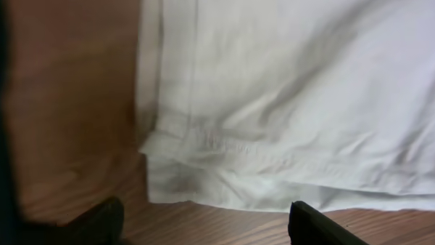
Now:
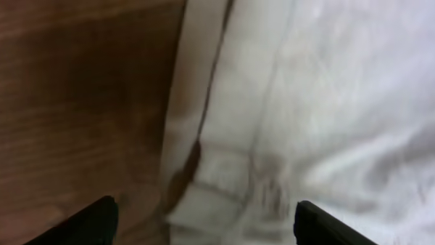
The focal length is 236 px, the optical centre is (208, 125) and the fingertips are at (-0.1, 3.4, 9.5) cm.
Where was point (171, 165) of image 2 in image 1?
[141, 130]
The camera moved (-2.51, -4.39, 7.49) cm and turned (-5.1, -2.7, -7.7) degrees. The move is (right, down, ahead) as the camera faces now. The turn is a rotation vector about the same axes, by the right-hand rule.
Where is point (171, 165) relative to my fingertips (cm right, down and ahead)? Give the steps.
Match in image 1: (141, 130)
Lens distortion: small
With the camera's turn undone = (141, 130) rotated by (5.1, 2.7, 7.7) degrees = (154, 101)
Disparity in y = 101 - 165 = -64 px
Pixels from centre = 101 - 125 = -24 px
Depth = (focal length × move down - pixels from centre × move ahead) / disparity = (236 × (-4.39) - (-24) × 7.49) / (-64) = (-1036.04 - (-179.76)) / (-64) = -856.28 / (-64) = 13.4 cm
Right of the camera = (x - centre x) × depth / focal length = (171 - 208) × 13.4 / 236 = -2.1 cm
Down from the camera = (y - centre y) × depth / focal length = (165 - 125) × 13.4 / 236 = 2.3 cm
From the fingertips = (right, down, depth) - fingertips = (-2.1, 2.3, 13.4) - (-0.1, 3.4, 9.5) = (-2.0, -1.1, 3.9) cm
Would closing now pinch that exact spot? no
